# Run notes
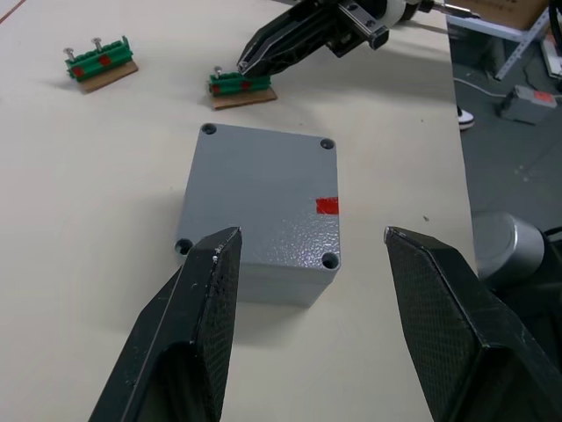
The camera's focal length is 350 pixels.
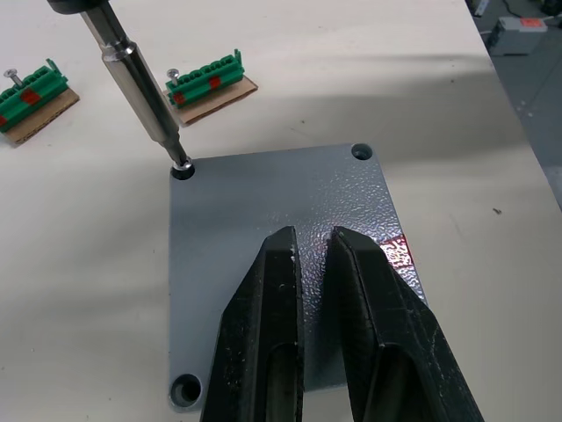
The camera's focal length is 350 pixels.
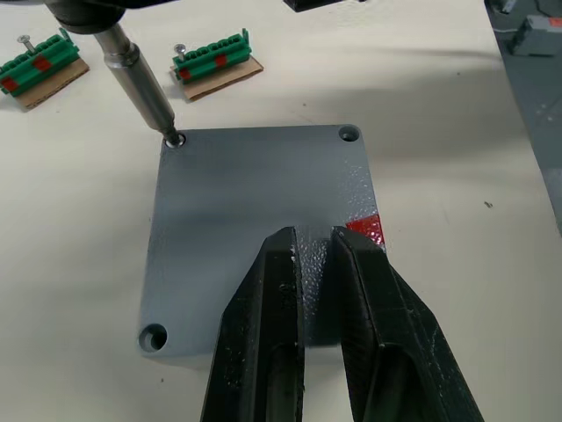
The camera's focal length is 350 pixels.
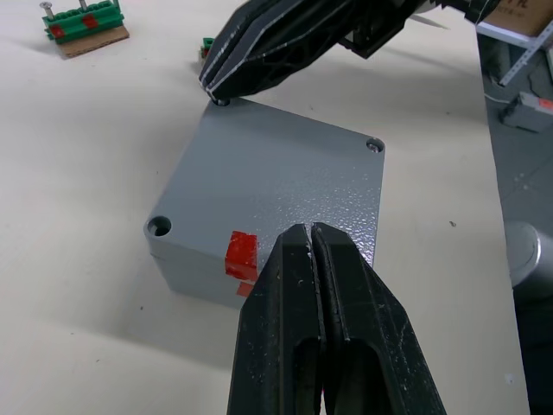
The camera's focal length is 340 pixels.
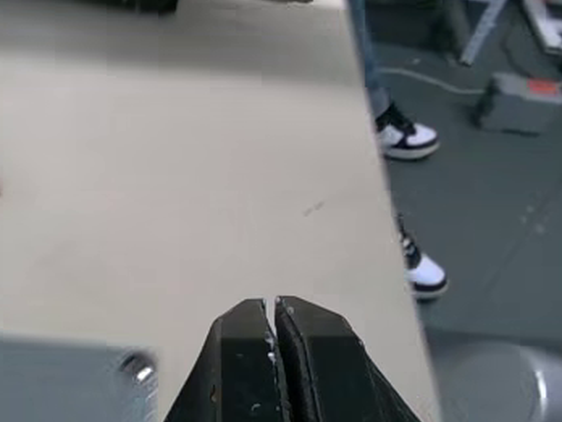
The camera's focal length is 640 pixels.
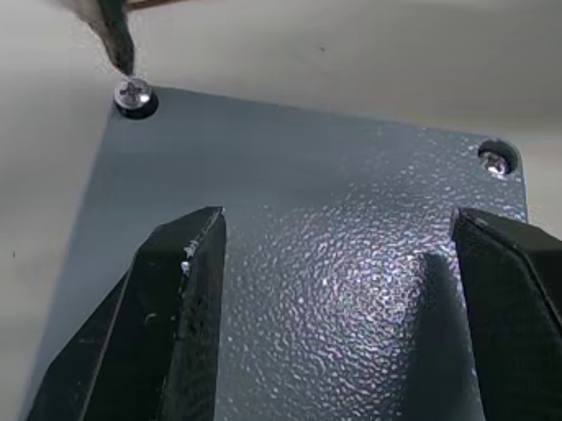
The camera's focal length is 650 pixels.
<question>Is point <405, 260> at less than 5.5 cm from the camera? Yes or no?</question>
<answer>no</answer>
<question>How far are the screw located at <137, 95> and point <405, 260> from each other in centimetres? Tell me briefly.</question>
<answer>Around 5.4 cm, point to point.</answer>
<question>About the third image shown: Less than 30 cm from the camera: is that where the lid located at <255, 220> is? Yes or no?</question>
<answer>yes</answer>
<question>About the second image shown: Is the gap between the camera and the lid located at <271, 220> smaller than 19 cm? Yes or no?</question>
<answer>yes</answer>
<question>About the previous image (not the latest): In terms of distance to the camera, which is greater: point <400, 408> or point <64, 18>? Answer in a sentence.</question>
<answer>Point <64, 18> is further.</answer>
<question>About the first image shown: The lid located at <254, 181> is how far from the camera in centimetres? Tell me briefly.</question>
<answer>16.6 cm, roughly.</answer>
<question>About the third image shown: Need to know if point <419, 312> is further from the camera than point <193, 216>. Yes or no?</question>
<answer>no</answer>
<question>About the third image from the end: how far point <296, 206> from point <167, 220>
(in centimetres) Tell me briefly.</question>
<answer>4.3 cm or so.</answer>
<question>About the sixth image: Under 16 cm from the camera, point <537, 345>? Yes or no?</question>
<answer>yes</answer>
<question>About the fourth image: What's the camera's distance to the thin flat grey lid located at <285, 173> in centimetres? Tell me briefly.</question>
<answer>Somewhere near 12.7 cm.</answer>
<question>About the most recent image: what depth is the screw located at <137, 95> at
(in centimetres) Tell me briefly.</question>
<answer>Approximately 11.3 cm.</answer>
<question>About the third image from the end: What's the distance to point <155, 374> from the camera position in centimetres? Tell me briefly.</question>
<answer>Roughly 13.8 cm.</answer>
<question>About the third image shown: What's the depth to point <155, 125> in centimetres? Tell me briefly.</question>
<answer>10.3 cm, roughly.</answer>
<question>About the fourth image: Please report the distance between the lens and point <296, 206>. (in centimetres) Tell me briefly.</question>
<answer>Somewhere near 11.7 cm.</answer>
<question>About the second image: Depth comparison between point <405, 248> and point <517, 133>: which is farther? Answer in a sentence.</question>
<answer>My answer is point <517, 133>.</answer>
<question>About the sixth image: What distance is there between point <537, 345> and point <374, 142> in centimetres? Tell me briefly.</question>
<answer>Looks like 5.4 cm.</answer>
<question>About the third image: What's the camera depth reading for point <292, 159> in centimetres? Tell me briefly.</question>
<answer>Looks like 11.6 cm.</answer>
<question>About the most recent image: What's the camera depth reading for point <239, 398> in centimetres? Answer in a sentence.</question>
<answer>It's 9.3 cm away.</answer>
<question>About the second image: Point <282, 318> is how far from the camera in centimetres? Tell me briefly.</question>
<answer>6.3 cm, roughly.</answer>
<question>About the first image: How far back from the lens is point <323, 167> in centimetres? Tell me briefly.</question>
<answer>Roughly 17.6 cm from the viewpoint.</answer>
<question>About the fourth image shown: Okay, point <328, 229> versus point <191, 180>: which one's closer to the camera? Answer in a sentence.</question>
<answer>Point <328, 229> is closer to the camera.</answer>
